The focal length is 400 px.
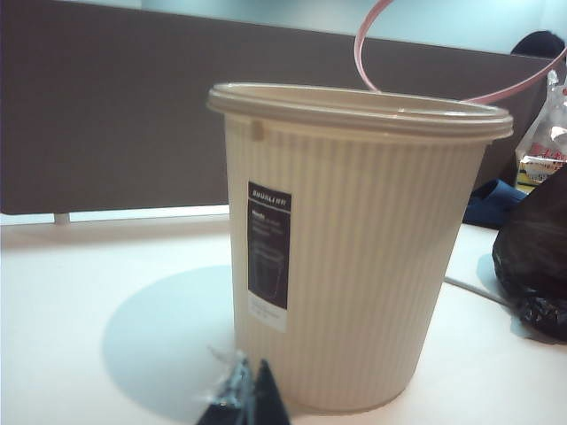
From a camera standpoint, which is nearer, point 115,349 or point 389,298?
point 389,298

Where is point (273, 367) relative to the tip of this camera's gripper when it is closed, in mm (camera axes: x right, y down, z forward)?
(-6, 96, 257)

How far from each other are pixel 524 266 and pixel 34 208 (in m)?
0.747

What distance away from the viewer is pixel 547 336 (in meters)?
0.483

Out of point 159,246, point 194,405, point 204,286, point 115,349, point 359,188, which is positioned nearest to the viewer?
point 359,188

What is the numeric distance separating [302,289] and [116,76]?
0.516m

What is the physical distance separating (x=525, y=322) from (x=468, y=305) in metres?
0.068

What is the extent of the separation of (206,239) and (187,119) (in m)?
0.212

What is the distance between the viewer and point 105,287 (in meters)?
0.512

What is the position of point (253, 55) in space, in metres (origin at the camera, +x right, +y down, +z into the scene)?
(-0.065, -0.275, 0.699)

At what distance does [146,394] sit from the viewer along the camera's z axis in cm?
35.4

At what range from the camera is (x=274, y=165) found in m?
0.280

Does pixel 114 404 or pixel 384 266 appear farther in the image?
pixel 114 404

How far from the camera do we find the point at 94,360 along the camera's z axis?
1.273ft

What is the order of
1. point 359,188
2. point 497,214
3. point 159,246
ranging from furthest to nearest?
point 497,214 → point 159,246 → point 359,188

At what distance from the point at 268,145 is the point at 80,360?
0.941 feet

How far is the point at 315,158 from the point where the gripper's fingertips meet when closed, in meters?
0.185

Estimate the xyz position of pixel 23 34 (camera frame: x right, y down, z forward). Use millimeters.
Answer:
(-385, -257, 578)

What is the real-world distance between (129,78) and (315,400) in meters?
0.556

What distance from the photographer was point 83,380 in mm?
364

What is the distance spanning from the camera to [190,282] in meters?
0.538

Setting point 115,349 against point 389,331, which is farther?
point 115,349

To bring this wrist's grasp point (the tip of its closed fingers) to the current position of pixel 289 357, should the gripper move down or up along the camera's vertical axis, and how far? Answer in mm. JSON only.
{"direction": "down", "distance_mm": 82}

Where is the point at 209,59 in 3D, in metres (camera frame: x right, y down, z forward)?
(-0.137, -0.258, 0.676)

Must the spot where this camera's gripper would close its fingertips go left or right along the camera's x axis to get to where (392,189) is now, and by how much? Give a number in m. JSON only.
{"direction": "right", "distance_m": 0.076}

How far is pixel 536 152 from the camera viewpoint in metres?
0.928

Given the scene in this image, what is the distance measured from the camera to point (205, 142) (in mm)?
724
